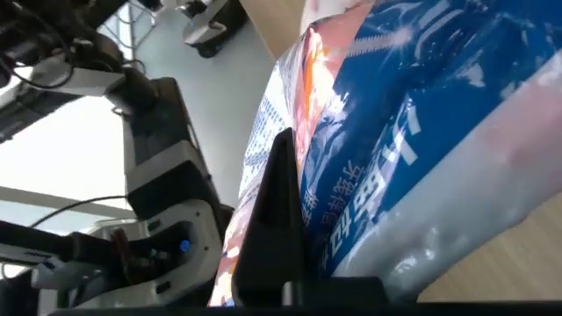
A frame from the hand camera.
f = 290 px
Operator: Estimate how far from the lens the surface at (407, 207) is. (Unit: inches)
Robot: 2.3 in
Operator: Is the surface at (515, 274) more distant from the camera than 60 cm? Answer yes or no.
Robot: no
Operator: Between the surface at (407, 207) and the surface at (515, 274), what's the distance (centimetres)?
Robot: 31.1 cm
